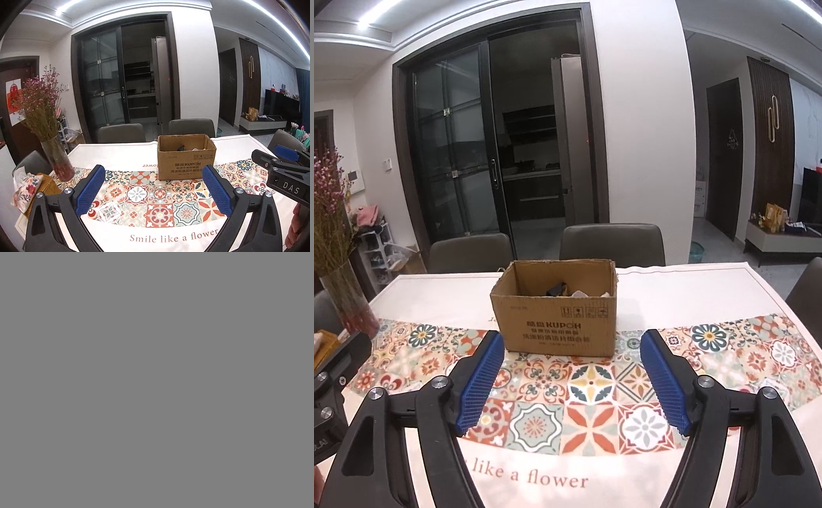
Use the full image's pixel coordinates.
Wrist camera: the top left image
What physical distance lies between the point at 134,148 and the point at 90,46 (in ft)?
5.63

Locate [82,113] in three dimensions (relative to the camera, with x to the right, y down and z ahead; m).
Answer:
(-1.147, -0.288, 1.678)

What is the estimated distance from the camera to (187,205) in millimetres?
357

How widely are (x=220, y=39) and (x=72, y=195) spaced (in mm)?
3924

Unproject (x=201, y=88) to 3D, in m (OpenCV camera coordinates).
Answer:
(0.634, -0.576, 1.422)

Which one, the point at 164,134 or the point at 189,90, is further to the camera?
the point at 164,134

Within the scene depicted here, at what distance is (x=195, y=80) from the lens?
4.555 feet

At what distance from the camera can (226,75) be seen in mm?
2699

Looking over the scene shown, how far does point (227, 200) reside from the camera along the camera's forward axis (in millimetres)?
64

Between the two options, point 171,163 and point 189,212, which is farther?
point 171,163

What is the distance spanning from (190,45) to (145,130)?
2150 mm

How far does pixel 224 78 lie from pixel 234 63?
2.516 feet

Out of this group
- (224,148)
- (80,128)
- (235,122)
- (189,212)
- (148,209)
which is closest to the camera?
(189,212)

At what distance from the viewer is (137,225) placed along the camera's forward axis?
30.1cm

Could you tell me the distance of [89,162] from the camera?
63.2 centimetres

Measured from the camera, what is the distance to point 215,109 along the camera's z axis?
152.4cm

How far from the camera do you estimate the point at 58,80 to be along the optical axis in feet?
4.51

